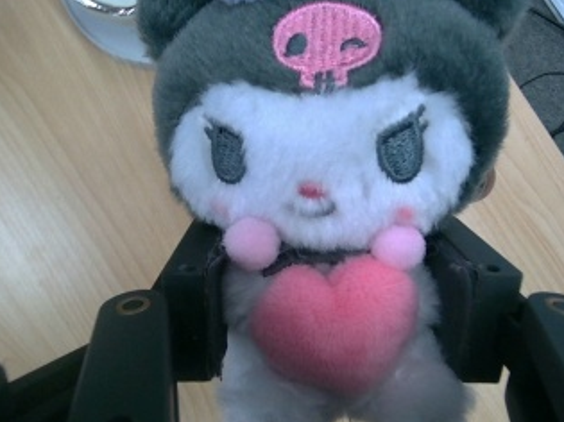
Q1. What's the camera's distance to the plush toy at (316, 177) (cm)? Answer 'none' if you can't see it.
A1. Roughly 7.2 centimetres from the viewpoint.

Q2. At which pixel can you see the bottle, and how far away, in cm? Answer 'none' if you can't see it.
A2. none

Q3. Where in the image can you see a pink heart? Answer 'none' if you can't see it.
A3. (337, 322)

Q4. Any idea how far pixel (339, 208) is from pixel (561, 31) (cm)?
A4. Roughly 147.3 centimetres in a straight line.

